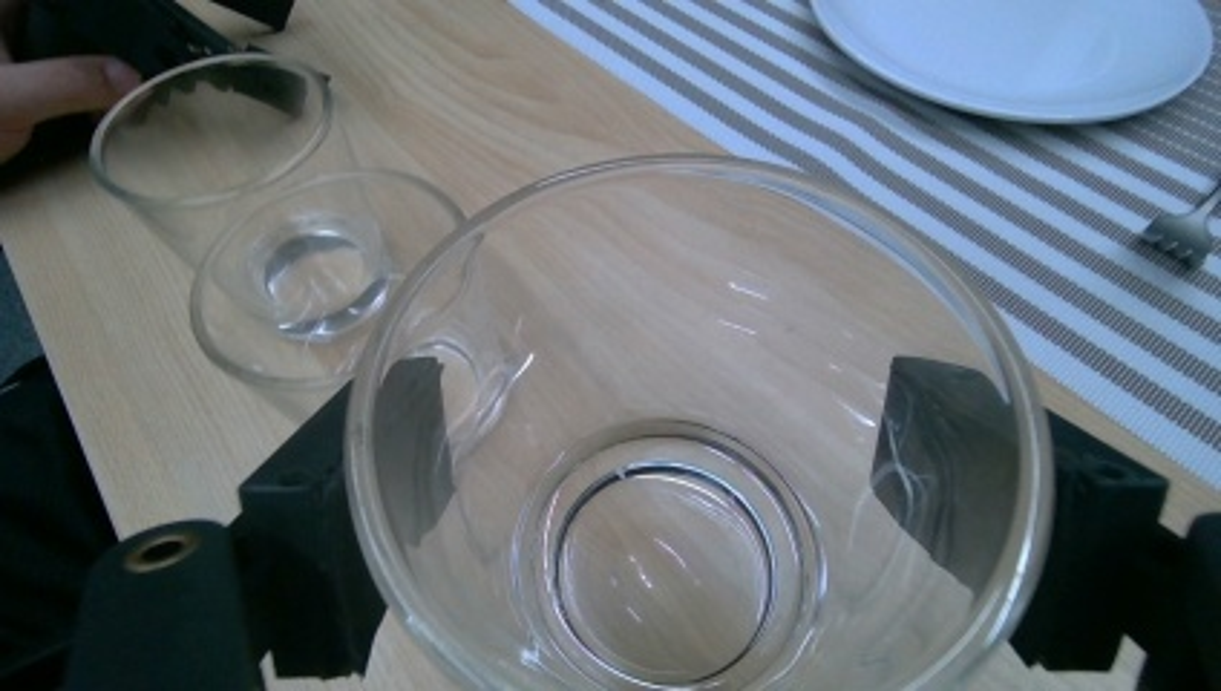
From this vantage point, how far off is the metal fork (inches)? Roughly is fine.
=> 10 in
